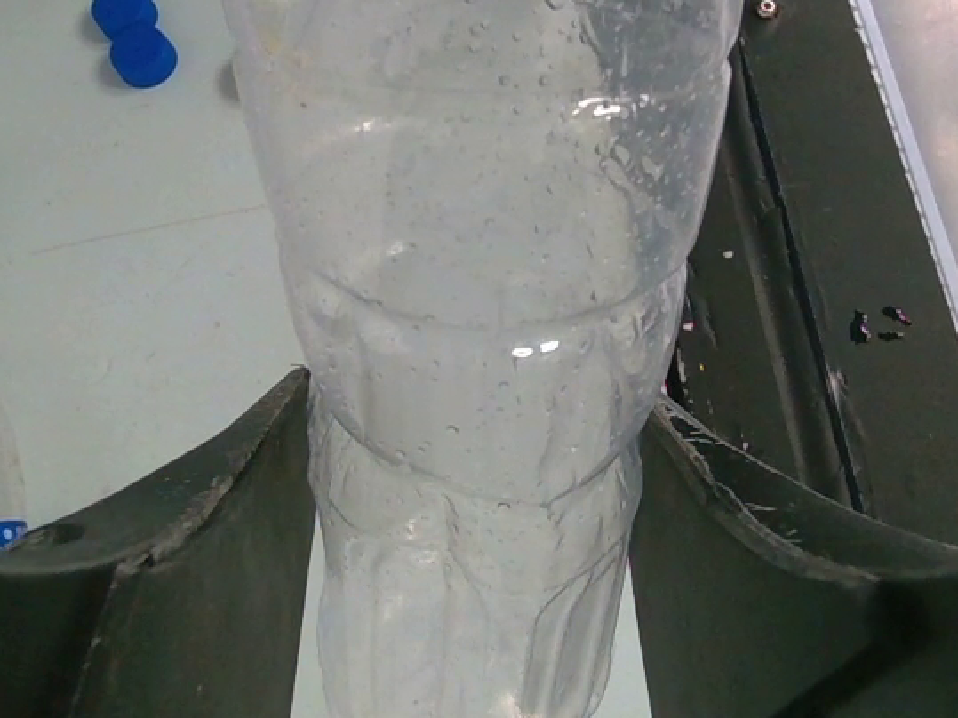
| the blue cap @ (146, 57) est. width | 1.1 inches |
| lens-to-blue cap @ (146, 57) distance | 14.9 inches |
